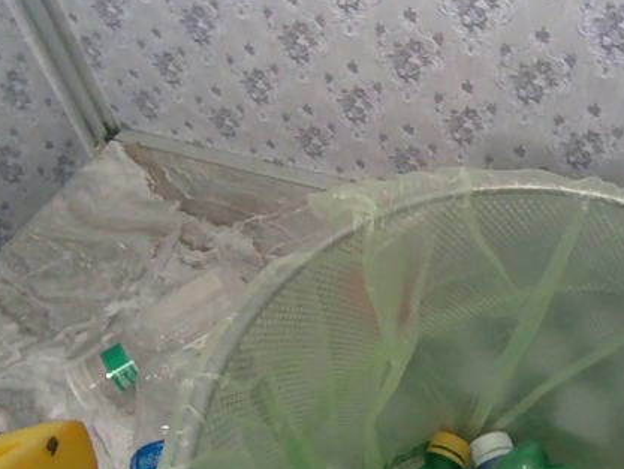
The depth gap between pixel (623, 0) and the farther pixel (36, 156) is 0.338 m.
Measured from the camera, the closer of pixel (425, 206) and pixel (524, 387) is pixel (425, 206).
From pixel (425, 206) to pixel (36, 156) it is 0.635 m.
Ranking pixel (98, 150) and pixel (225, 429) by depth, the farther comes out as pixel (98, 150).
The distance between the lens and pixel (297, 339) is 0.268 m.
